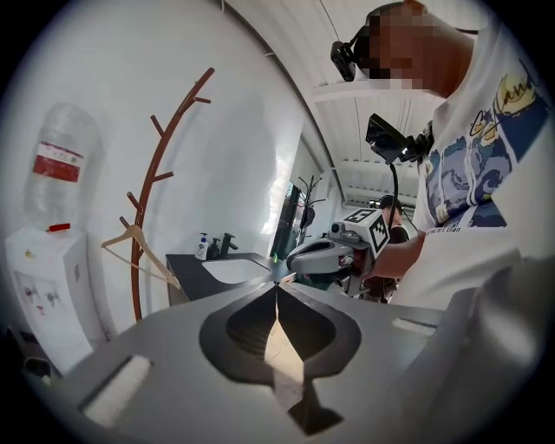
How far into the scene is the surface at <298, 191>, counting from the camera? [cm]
224 centimetres
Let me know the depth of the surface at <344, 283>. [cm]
20 centimetres
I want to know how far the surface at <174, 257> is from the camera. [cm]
63 centimetres
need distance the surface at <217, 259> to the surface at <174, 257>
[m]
0.28 metres
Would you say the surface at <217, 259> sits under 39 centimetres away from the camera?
no
